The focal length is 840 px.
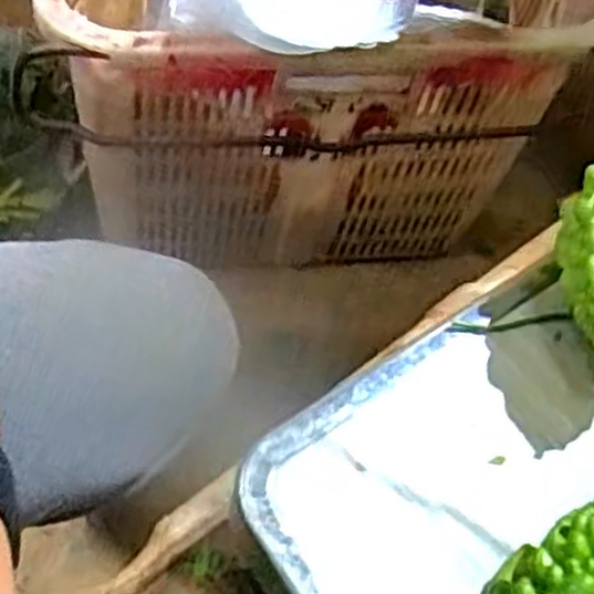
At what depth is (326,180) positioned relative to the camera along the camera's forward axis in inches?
30.12

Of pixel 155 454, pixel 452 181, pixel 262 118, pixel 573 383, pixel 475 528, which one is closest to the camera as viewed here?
pixel 475 528

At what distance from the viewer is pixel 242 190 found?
0.75m

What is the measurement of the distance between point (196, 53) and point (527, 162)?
1.646 ft

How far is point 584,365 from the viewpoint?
0.38m

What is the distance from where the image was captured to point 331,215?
0.82m

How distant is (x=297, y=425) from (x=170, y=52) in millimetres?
336

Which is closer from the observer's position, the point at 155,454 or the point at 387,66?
the point at 155,454

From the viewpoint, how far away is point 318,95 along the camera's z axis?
0.66 m

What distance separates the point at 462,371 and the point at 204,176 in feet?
1.37

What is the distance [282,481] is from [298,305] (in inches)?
22.07

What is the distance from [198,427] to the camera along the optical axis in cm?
50.9

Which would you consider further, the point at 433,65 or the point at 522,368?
the point at 433,65

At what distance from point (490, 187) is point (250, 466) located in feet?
1.94

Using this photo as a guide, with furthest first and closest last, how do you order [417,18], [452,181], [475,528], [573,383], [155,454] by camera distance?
[452,181] → [417,18] → [155,454] → [573,383] → [475,528]

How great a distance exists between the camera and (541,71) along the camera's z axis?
2.210ft

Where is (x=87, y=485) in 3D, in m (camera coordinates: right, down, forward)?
(-0.124, 0.111, 0.506)

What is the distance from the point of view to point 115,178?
75.8 cm

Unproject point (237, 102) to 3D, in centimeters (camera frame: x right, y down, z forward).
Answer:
(-4.7, -15.6, 65.8)

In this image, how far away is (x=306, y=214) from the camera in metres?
0.81

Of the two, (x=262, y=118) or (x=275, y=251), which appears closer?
(x=262, y=118)

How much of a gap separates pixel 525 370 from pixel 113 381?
0.24 m

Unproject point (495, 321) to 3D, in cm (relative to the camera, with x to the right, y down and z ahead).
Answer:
(8.6, 1.0, 38.4)
